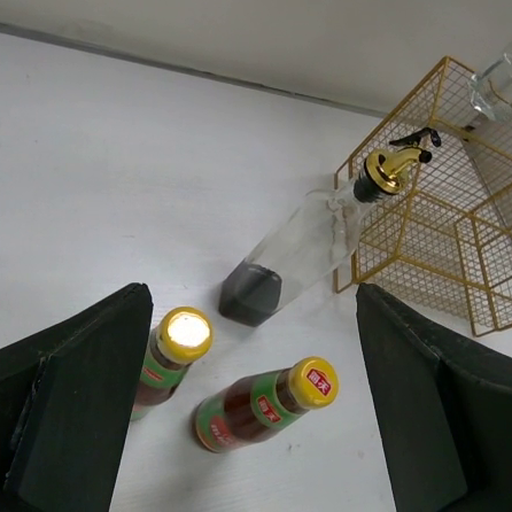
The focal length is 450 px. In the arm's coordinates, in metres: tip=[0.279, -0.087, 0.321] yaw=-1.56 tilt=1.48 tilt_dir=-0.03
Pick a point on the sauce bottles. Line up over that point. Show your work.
Sauce bottles: at (171, 357)
Spot straight below the gripper: (103, 441)
Offset right in the picture ≈ 0.008 m
Offset up in the picture ≈ 0.021 m
Picture right, in the arm's axes = (cos(yaw), sin(yaw)) = (cos(-1.56), sin(-1.56)) = (0.011, -1.000)
Picture up, in the arm's axes = (-sin(yaw), cos(yaw)) = (1.000, 0.011)
Move = offset right × picture right + offset up × picture up = 0.008 × (0.011, -1.000) + 0.021 × (1.000, 0.011) = (0.021, -0.008) m
Goal = tip + move = (0.279, -0.087) + (0.021, -0.008) = (0.300, -0.095) m
Length of the move = √(0.021² + (-0.008)²) = 0.022 m
Lined up before the move (within 0.02 m)? 0.022 ≥ 0.02, so no
